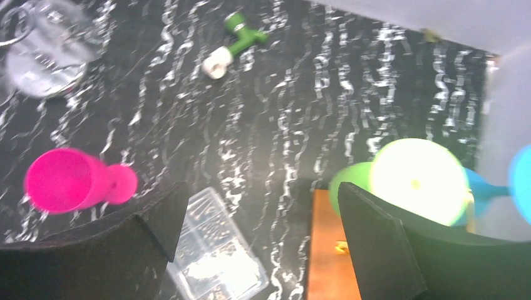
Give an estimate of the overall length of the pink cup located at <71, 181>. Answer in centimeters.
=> 17.8 centimeters
